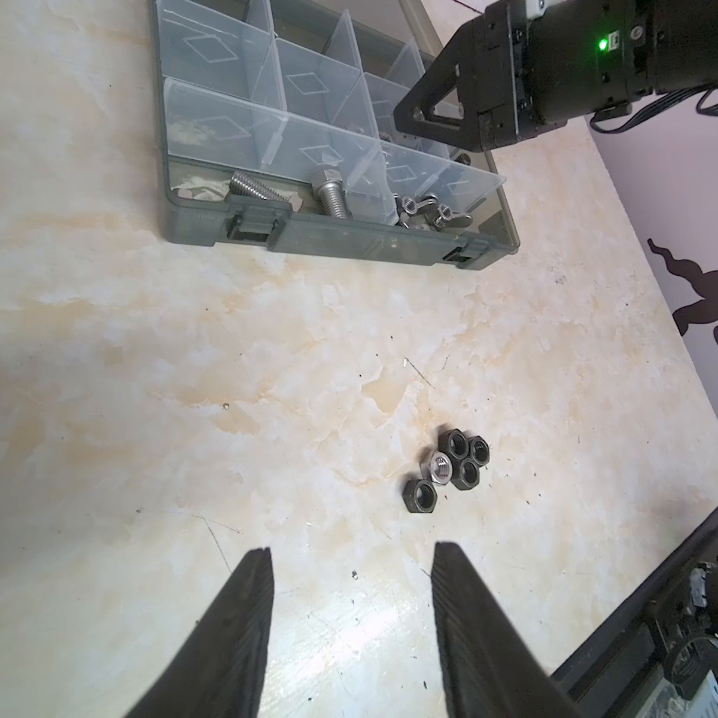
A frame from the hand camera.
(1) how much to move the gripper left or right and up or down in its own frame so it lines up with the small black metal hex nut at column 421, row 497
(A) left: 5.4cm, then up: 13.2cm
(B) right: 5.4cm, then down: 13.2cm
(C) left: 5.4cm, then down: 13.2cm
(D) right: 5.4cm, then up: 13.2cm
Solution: B
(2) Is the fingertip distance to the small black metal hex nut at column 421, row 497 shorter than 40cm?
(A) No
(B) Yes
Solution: B
